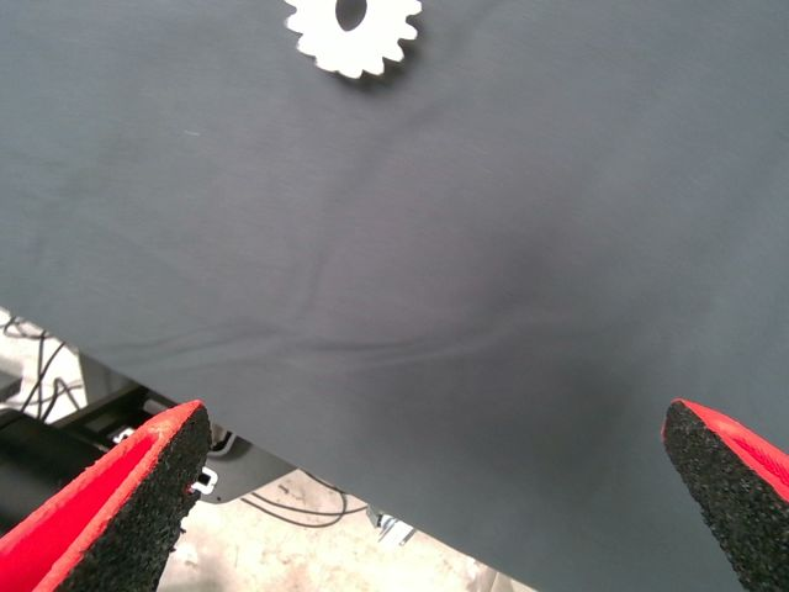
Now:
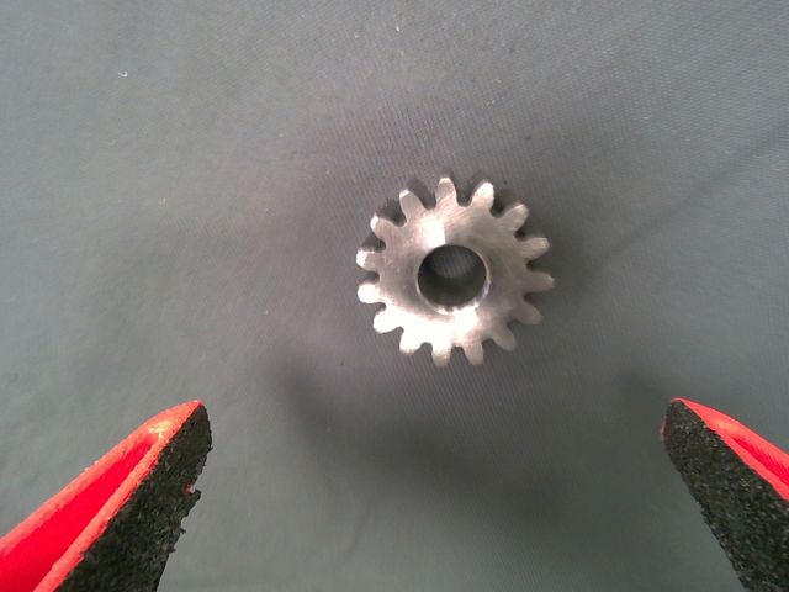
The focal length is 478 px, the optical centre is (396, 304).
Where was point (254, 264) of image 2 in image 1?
[227, 51]
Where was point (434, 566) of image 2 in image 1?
[374, 313]
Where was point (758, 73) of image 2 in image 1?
out of view
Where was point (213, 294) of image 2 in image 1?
[200, 78]
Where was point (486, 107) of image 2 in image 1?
out of view
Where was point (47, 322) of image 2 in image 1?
[80, 114]
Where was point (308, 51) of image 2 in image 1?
out of view
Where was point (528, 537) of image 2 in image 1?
[443, 277]
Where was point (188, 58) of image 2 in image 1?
out of view
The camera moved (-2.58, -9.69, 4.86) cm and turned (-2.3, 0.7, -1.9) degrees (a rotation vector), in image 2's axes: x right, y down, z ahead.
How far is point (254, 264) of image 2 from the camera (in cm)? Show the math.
Same point in image 1: (227, 51)
Lens distortion: small
Corrected for the turn = (227, 51) rotated by (2.3, -0.7, 1.9) degrees = (226, 19)
Disparity in y = 19 - 264 = -245 px
Pixels from centre = 19 - 304 = -285 px
Depth = (focal length * move down - pixels from centre * move ahead) / disparity = (478 * (-9.69) - (-285) * 4.86) / (-245) = (-4631.82 - (-1385.1)) / (-245) = -3246.72 / (-245) = 13.3 cm
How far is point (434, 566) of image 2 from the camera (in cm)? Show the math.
Same point in image 1: (374, 313)
Lens distortion: small
Corrected for the turn = (374, 313) rotated by (2.3, -0.7, 1.9) degrees = (368, 293)
Disparity in y = 293 - 566 = -273 px
Pixels from centre = 293 - 304 = -11 px
Depth = (focal length * move down - pixels from centre * move ahead) / disparity = (478 * (-9.69) - (-11) * 4.86) / (-273) = (-4631.82 - (-53.46)) / (-273) = -4578.36 / (-273) = 16.8 cm
